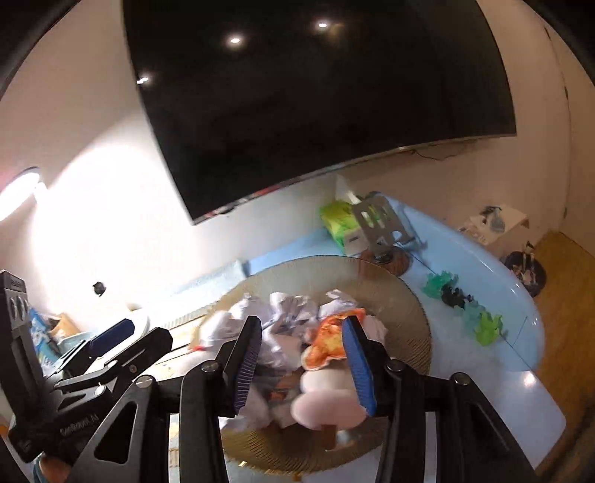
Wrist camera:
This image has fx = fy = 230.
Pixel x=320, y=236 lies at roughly 19.7 in from the camera.
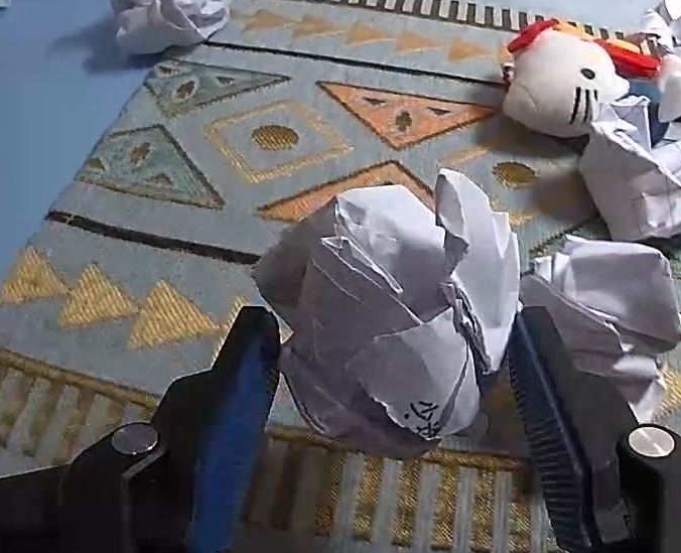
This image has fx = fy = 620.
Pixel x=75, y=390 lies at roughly 6.7 in from the camera.
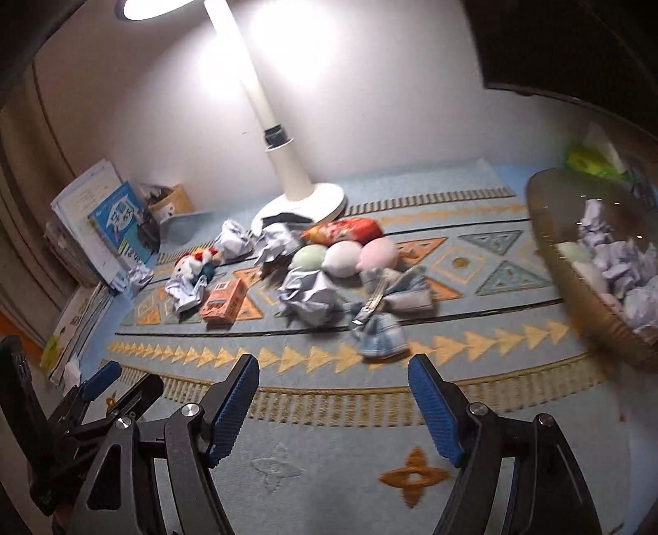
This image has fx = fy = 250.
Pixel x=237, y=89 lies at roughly 12.3 in from the camera.
